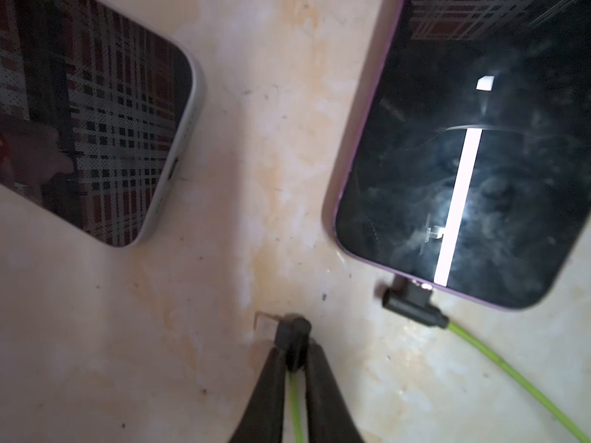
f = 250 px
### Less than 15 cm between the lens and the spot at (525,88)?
yep

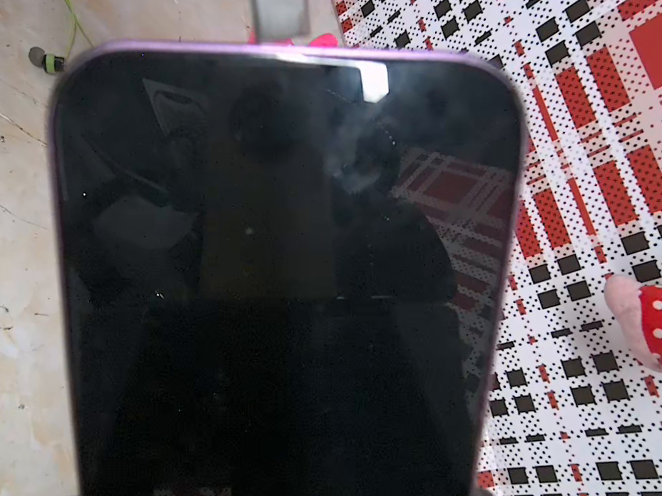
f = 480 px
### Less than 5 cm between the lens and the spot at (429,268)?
nope

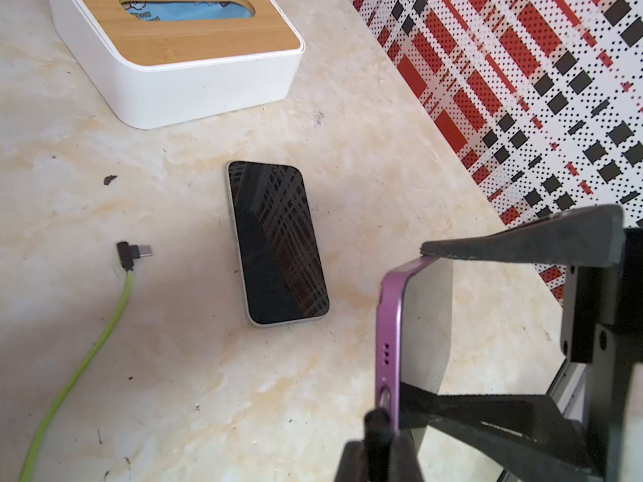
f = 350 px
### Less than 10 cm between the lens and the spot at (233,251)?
nope

